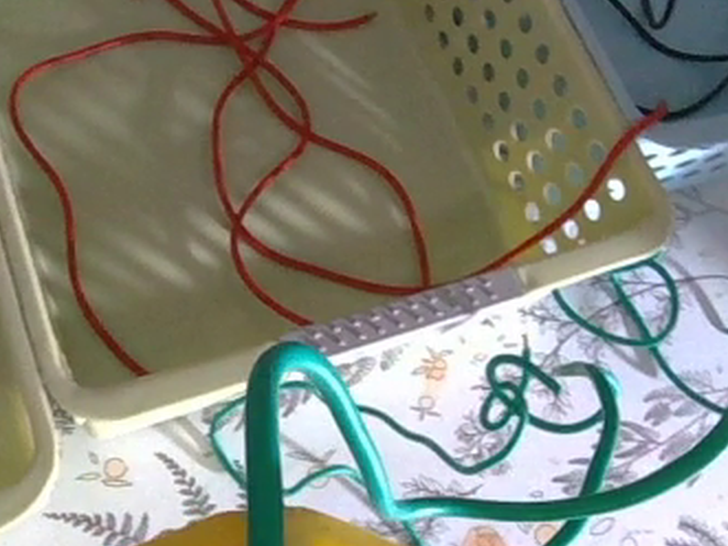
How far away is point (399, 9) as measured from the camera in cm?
40.4

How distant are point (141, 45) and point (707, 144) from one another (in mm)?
228

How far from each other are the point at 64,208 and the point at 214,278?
6.4 cm

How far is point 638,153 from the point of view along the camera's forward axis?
0.991 feet

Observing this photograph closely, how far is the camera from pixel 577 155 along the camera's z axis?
1.065 feet

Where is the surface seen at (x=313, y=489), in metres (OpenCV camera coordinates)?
(-0.018, 0.076, 0.306)

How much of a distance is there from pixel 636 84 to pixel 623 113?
0.128 m

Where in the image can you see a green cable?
(581, 505)

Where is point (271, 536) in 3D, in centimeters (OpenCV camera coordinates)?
(-0.9, 2.5, 8.1)

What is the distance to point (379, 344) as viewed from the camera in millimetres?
257

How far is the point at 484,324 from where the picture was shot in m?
0.357

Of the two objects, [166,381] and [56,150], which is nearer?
[166,381]

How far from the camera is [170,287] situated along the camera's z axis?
32.5cm

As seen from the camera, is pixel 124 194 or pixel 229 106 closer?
pixel 124 194

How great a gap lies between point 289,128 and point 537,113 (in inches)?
4.02

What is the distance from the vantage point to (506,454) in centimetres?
33.6

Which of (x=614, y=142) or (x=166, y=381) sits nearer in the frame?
(x=166, y=381)

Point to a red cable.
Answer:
(245,111)

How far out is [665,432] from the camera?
0.359 m
